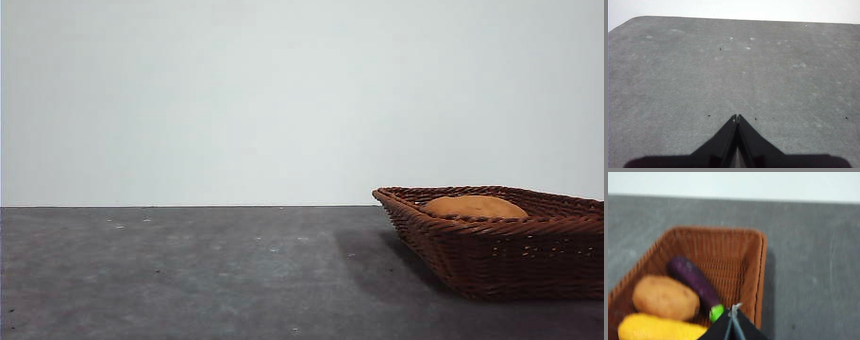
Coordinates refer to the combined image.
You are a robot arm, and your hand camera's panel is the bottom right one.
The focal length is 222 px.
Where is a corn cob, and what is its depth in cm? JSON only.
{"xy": [657, 332], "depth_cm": 25.0}
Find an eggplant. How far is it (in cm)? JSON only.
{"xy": [695, 282], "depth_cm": 32.1}
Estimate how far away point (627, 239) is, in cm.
51.6
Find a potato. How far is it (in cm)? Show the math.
Pixel: (665, 297)
Edges: (634, 289), (699, 305)
Apparent span = √((699 − 634)² + (305 − 289)²) = 67 px
True span ≈ 8.7 cm
Distance = focal length × true span ÷ apparent span = 222 × 8.7 ÷ 67 = 28.8 cm
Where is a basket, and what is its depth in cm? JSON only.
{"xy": [741, 251], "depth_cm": 43.4}
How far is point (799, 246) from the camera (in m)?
0.490
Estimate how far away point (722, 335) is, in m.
0.094
